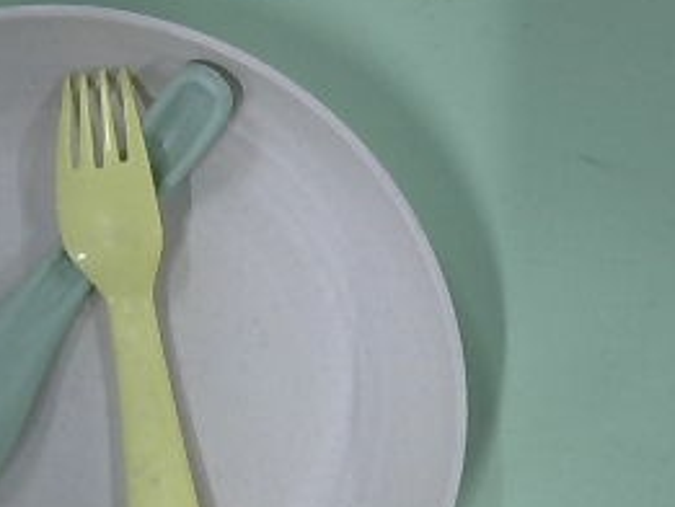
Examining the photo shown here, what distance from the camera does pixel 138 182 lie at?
29.6cm

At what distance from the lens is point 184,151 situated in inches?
11.81

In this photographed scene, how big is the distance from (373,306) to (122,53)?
0.091 m

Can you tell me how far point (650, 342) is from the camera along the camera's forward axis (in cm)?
32.1

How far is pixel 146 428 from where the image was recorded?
0.312 m

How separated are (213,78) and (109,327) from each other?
0.240ft

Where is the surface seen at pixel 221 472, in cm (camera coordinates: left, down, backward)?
(3.1, 5.9, -32.0)

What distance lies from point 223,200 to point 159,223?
20 millimetres

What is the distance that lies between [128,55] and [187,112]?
0.065 ft

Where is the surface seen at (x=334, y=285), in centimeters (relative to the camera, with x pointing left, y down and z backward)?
(0.1, 0.9, -31.5)

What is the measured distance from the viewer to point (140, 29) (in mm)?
285

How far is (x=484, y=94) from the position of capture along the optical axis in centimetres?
31.3

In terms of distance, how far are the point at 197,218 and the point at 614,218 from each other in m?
0.109

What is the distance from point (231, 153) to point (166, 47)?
0.033m

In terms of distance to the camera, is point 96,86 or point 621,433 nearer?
point 96,86

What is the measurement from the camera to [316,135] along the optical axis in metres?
0.299

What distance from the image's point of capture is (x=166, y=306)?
31.4 cm

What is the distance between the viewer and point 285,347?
0.317 metres

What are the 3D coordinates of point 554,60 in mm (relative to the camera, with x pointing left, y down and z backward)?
(-56, -50, -313)
